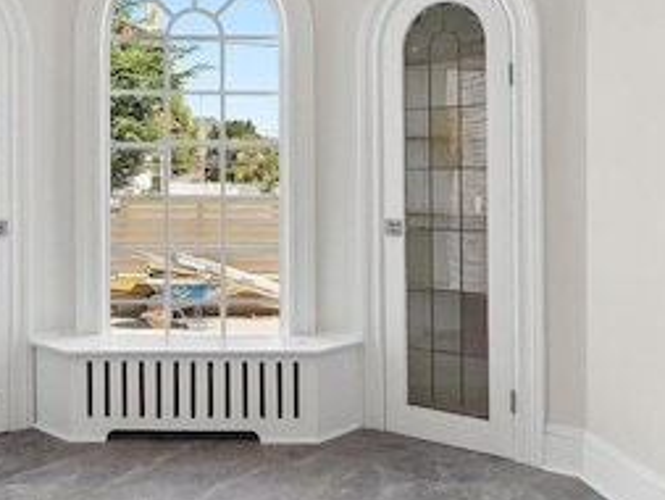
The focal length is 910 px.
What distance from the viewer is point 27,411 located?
3.93m

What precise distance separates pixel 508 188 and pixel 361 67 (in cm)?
84

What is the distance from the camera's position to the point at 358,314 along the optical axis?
13.7 feet

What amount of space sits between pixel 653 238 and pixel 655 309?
229 millimetres

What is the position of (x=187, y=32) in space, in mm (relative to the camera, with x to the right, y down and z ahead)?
(-666, -997, 4057)

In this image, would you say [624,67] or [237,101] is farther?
[237,101]

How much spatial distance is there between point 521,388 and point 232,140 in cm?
160

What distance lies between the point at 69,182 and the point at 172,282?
0.65 metres

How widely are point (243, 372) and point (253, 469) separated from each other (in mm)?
470

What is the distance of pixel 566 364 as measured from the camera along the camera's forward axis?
12.2 ft

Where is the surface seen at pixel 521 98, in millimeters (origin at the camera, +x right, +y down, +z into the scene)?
(727, -603, 3683)

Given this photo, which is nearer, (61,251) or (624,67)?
(624,67)

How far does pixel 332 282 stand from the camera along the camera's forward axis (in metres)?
4.23

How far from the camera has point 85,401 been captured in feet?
12.6

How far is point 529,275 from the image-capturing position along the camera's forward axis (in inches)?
146

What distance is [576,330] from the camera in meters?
3.71

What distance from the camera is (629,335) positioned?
3361 mm

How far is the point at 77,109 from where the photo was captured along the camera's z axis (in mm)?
3950

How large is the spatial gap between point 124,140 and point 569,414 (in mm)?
2174

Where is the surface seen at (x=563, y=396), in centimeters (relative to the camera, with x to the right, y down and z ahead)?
(86, 54, 374)

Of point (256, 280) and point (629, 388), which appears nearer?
point (629, 388)
